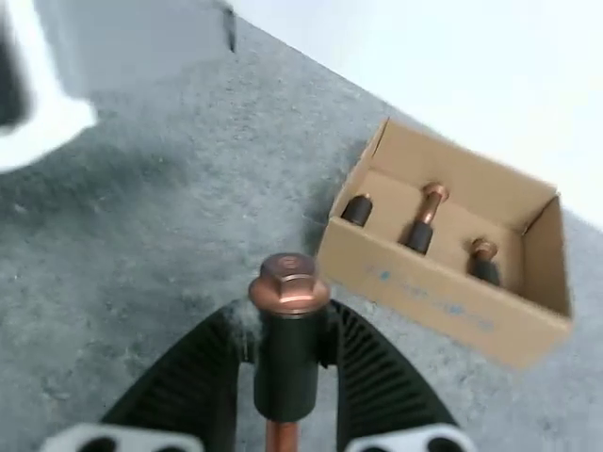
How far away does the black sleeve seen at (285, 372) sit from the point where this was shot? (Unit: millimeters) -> 116
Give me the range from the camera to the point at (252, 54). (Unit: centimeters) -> 51.8
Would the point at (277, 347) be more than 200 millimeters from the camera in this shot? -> No.
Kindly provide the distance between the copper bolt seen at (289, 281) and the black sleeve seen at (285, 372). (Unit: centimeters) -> 2.5
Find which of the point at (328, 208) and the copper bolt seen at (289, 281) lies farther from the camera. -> point at (328, 208)
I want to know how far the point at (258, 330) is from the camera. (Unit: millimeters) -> 114
